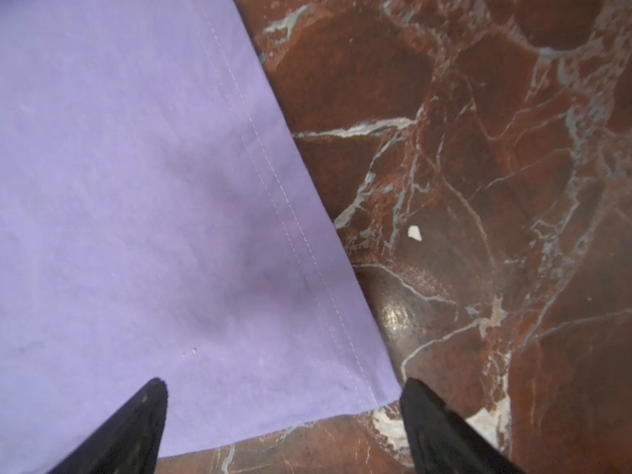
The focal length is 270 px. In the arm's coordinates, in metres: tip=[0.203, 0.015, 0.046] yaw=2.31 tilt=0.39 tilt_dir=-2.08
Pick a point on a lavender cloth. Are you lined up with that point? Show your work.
Lavender cloth: at (126, 245)
Where the gripper would land: (289, 337)
Error right in the picture ~ -0.083 m
Error up in the picture ~ 0.043 m
Picture right, in the arm's axes = (cos(yaw), sin(yaw)) = (cos(2.31), sin(2.31)) = (-0.674, 0.739)
Picture up, in the arm's axes = (-sin(yaw), cos(yaw)) = (-0.739, -0.674)
Move = error right * picture right + error up * picture up = -0.083 * (-0.674, 0.739) + 0.043 * (-0.739, -0.674) = (0.024, -0.090) m
Goal = tip + move = (0.203, 0.015) + (0.024, -0.090) = (0.227, -0.075) m
Distance to move = sqrt(0.024**2 + (-0.090)**2) = 0.093 m
Lined up (within 0.02 m)? 0.093 >= 0.02, so no
